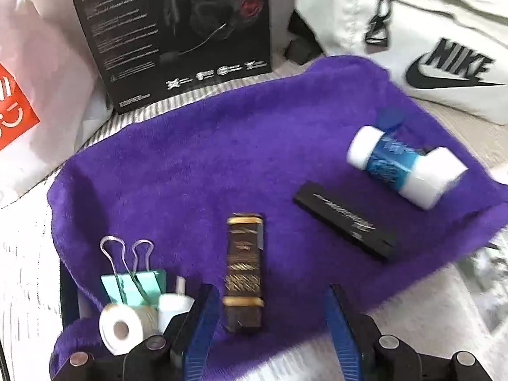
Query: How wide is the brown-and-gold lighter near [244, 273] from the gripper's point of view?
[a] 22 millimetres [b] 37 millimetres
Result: [a]
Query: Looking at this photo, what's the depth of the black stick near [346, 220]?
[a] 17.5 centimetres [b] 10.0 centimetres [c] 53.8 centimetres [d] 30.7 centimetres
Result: [a]
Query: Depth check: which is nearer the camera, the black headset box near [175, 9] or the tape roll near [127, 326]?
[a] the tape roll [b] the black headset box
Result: [a]
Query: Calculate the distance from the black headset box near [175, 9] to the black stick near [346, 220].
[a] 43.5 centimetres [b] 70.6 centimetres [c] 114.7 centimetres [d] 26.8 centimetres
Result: [d]
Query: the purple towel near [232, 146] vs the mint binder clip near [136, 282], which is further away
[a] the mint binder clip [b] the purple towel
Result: [b]
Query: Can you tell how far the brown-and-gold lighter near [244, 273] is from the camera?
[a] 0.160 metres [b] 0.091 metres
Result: [a]
